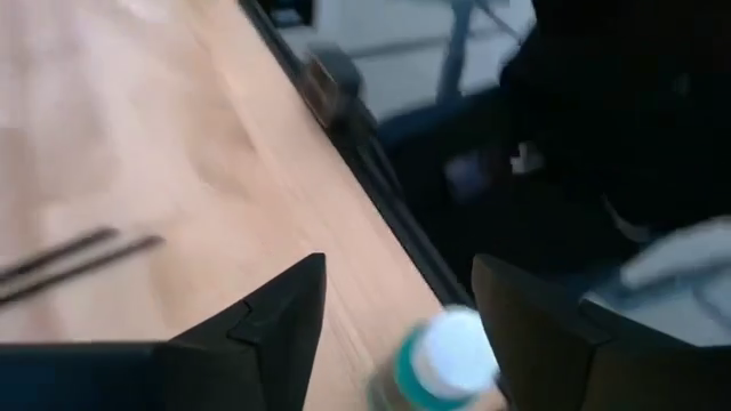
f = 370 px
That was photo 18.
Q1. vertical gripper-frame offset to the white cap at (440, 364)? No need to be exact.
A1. Down 4cm

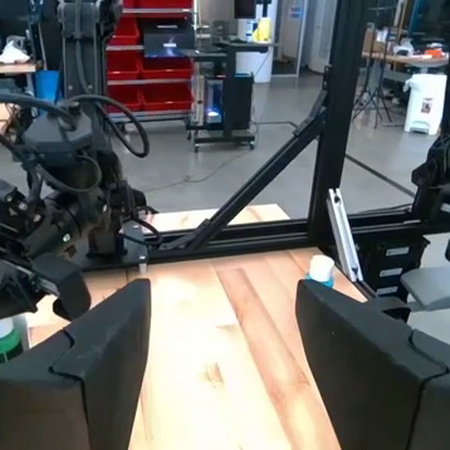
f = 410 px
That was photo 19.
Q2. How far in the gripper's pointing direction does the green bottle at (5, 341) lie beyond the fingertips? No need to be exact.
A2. 23cm

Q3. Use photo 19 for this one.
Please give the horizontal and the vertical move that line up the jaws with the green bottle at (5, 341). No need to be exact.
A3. Left 19cm, down 18cm

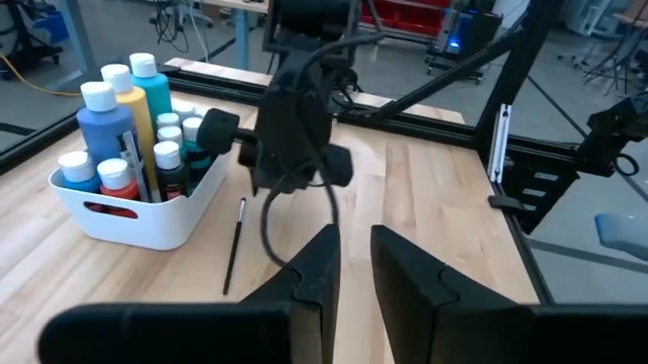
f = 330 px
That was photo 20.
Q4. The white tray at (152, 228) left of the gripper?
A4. Yes

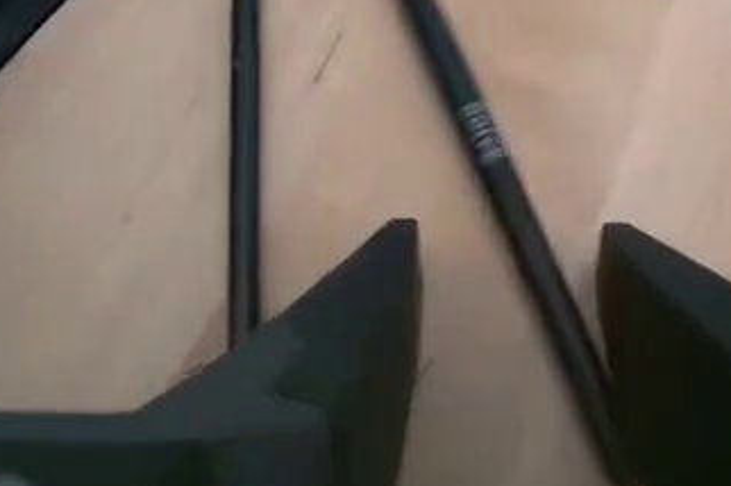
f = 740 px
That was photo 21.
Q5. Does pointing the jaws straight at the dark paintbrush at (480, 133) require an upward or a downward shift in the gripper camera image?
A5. Up

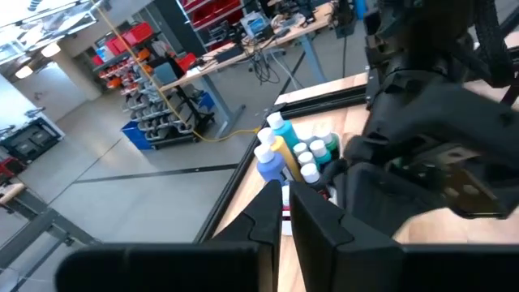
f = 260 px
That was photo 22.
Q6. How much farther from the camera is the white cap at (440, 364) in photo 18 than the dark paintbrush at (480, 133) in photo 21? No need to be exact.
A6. 2cm

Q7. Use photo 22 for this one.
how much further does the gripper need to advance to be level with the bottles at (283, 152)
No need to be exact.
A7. 35cm

